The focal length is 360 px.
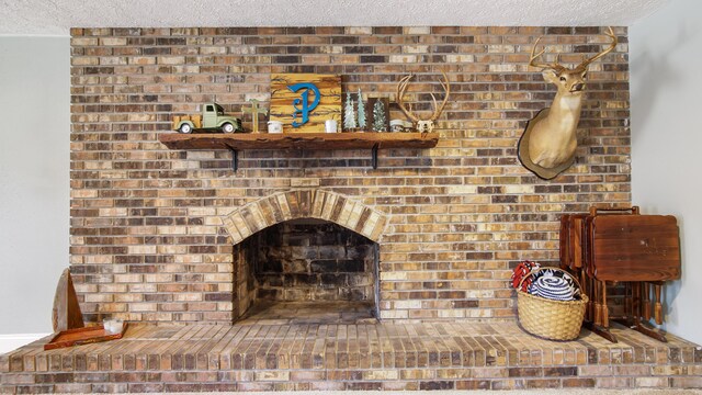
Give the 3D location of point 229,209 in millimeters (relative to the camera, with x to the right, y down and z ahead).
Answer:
(-849, 81, 2529)

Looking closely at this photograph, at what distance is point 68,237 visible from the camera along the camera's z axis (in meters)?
2.61

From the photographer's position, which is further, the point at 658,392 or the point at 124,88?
the point at 124,88

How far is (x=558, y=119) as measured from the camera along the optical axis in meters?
2.33

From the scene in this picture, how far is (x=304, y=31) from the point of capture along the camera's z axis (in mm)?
2564

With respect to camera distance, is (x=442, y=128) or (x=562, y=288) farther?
(x=442, y=128)

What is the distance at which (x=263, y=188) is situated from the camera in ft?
8.32

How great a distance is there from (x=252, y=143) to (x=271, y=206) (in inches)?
18.3

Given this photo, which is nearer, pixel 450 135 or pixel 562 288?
pixel 562 288

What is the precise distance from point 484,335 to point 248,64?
2.41m

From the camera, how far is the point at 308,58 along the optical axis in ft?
8.40

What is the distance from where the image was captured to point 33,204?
260 cm

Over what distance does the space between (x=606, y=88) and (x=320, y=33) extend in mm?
2087

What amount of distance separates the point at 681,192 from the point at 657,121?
1.65ft

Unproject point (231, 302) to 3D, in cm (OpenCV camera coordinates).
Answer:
(-83, 73, 252)

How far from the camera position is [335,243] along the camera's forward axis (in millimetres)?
3053

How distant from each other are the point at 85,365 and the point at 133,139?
1445mm

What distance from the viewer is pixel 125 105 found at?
2.54 m

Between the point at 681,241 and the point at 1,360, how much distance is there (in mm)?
4126

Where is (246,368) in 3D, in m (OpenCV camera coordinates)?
(-0.60, 0.98, 2.08)

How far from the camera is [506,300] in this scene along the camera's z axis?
254cm
